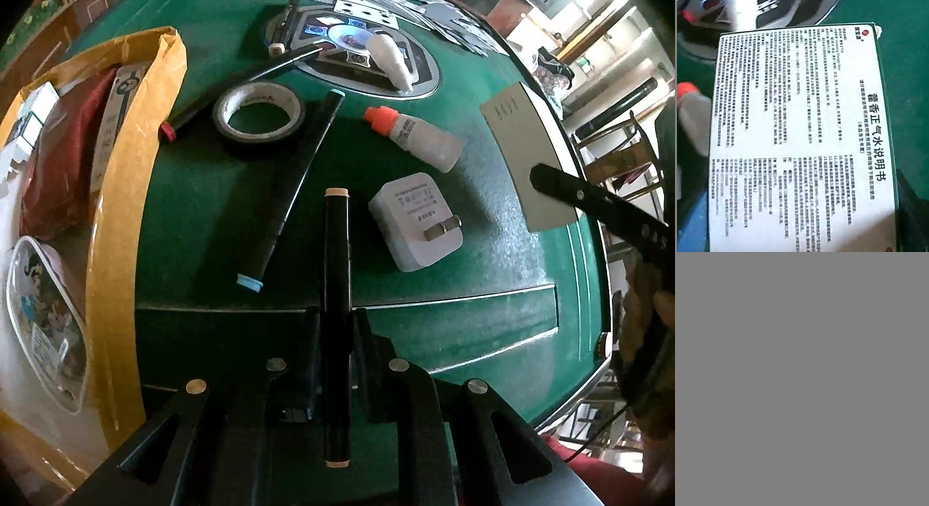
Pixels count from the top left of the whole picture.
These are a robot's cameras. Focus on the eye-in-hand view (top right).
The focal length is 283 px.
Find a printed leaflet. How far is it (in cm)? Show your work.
Position in the image: (801, 150)
Opposite edges: (710, 153), (891, 149)
Size in pixels = √((891 - 710)² + (153 - 149)²) = 181 px
Physical size ≈ 6.8 cm
Distance from the camera = focal length · physical size / size in pixels = 283 · 6.8 / 181 = 10.6 cm
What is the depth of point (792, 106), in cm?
10.8
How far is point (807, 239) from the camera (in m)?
0.088
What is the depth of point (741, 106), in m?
0.109
